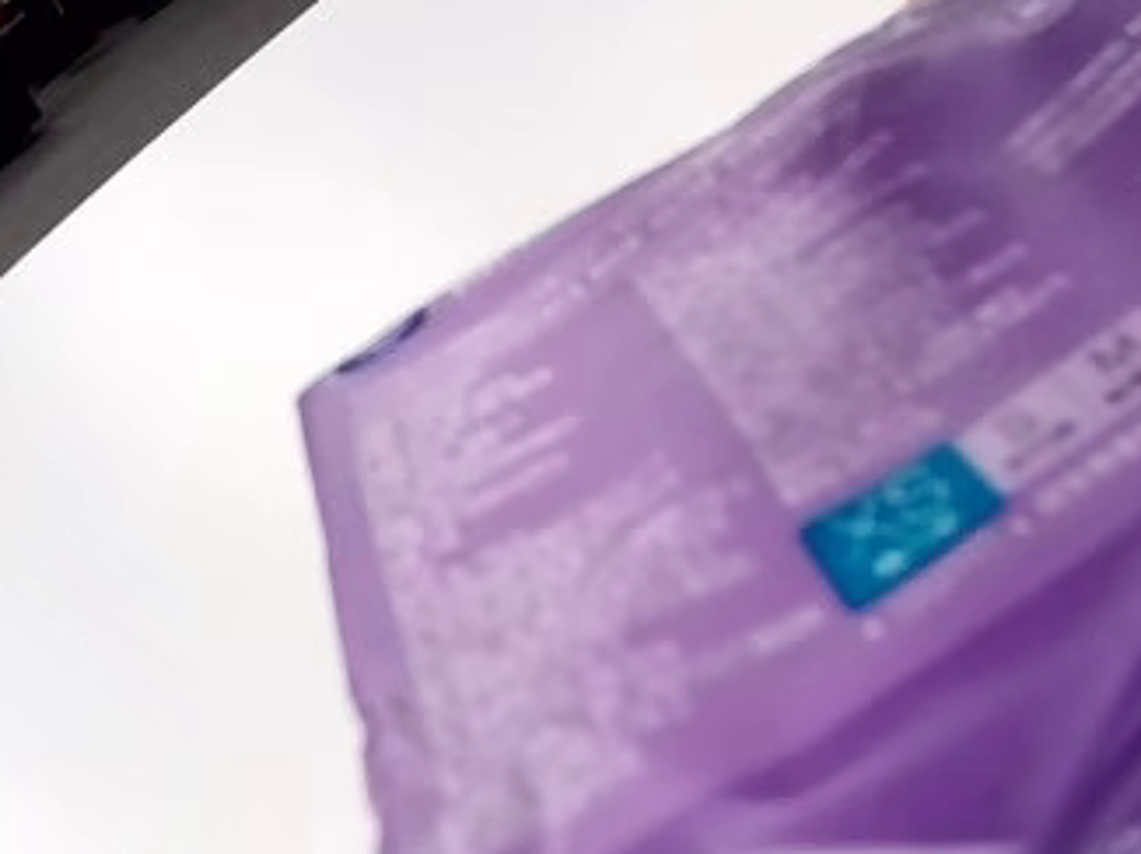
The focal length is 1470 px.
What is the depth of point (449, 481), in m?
0.118
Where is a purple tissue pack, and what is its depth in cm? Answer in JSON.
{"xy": [1002, 554], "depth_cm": 8.3}
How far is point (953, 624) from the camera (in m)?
0.080
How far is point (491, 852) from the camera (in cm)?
8.1
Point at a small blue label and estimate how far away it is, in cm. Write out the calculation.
Position in the image: (922, 509)
Edge pixels: (827, 574), (972, 470)
Size in pixels = √((972 - 827)² + (574 - 470)²) = 178 px
True size ≈ 1.1 cm
Depth = focal length × true size / size in pixels = 1470 × 1.1 / 178 = 9.1 cm
